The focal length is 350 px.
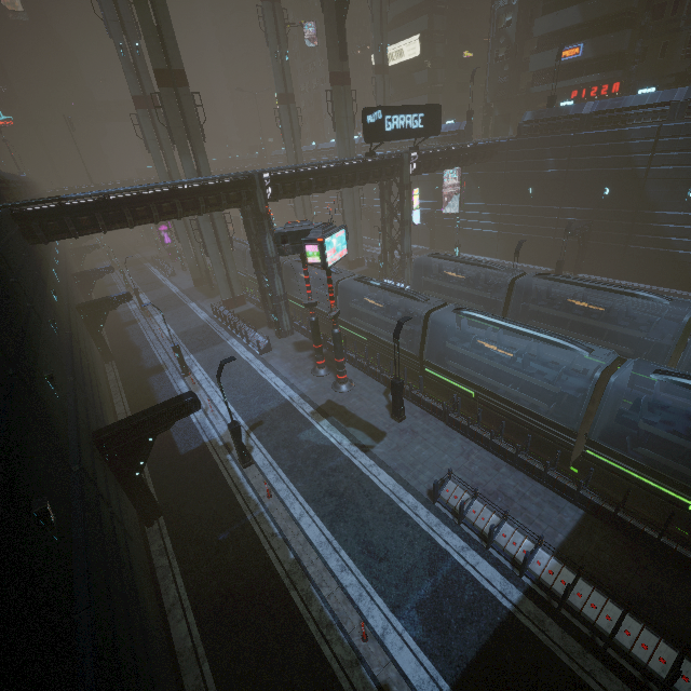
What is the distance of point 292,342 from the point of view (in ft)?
89.2

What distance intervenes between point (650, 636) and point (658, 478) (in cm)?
497

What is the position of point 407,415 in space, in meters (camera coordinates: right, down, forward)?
(3.34, 3.75, 18.59)

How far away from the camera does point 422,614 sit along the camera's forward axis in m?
10.7

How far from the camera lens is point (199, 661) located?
404 inches

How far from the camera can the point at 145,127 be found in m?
34.0

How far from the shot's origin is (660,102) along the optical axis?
25469mm

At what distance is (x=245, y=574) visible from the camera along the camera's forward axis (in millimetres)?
12266

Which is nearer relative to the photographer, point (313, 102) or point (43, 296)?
point (43, 296)

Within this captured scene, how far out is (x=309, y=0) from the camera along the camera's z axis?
6362 cm

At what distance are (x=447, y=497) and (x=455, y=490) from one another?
399 mm

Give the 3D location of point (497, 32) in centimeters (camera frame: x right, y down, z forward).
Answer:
(1806, -3721, 4112)

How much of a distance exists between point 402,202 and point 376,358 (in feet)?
53.5

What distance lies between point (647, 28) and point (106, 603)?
2082 inches

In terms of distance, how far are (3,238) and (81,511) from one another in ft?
36.4

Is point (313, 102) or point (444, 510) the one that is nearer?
point (444, 510)

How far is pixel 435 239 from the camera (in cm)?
4600

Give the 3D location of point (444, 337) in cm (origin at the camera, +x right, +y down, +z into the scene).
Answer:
(563, -46, 1969)

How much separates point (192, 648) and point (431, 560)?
314 inches

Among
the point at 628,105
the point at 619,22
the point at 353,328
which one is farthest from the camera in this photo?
the point at 619,22

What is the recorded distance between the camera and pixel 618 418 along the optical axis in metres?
14.7

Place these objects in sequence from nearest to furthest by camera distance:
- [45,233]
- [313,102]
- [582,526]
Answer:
[582,526] < [45,233] < [313,102]

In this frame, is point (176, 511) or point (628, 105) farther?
point (628, 105)
